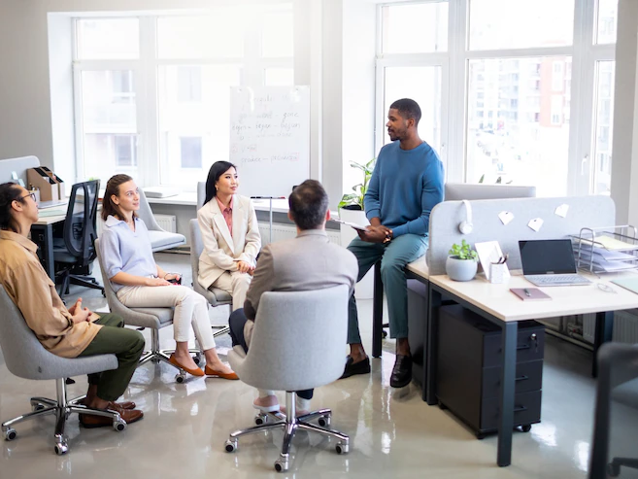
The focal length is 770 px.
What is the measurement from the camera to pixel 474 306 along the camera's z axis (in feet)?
11.0

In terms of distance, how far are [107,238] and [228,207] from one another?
0.79 metres

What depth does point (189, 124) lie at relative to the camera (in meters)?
7.36

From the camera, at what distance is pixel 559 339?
478 cm

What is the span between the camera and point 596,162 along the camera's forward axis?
17.8 feet

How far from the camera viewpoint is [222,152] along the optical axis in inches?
288

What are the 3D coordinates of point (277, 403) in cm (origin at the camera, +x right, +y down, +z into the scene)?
(-19, 75, 355)

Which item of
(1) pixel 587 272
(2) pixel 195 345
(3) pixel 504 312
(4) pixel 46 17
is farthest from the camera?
(4) pixel 46 17

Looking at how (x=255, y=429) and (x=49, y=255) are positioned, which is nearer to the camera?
(x=255, y=429)

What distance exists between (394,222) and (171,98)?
3.81 m

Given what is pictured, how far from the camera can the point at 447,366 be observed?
12.2ft

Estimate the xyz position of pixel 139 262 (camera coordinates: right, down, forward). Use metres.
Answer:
(-0.94, 0.12, 4.05)

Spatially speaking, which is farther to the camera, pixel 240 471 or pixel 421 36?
pixel 421 36

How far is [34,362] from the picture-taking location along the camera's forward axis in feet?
10.4

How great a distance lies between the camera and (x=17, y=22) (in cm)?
700

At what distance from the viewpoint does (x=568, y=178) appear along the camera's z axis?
5549 millimetres

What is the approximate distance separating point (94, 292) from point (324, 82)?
7.95 feet

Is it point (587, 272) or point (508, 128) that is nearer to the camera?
point (587, 272)

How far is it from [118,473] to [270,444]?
2.18 ft

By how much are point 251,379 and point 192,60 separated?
4779mm

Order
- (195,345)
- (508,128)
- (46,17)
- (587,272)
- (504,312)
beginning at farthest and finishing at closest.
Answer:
(46,17) → (508,128) → (195,345) → (587,272) → (504,312)

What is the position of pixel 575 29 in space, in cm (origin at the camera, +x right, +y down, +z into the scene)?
(177, -145, 538)

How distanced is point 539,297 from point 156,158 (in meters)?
4.93
